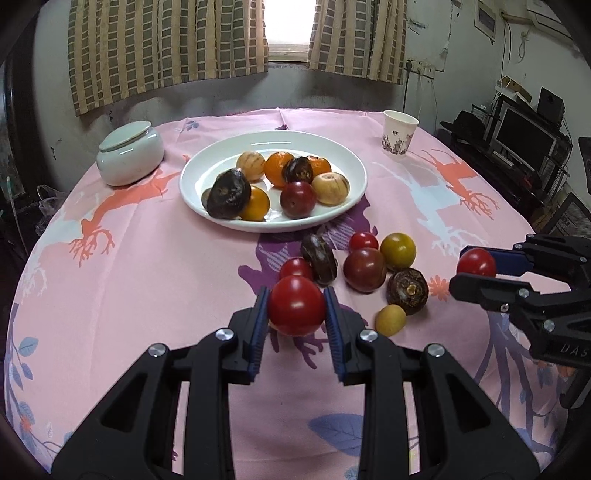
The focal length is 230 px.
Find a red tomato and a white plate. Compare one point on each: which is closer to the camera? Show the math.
Red tomato: at (296, 305), depth ≈ 10.3 cm
White plate: at (344, 163), depth ≈ 33.5 cm
Comparison: 10.3 < 33.5
Closer: red tomato
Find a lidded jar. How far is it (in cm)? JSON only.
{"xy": [129, 153], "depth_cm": 27.8}
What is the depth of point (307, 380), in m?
0.144
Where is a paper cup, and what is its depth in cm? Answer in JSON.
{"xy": [399, 134], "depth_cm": 36.1}
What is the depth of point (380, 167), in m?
0.365
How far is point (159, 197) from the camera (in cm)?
28.0
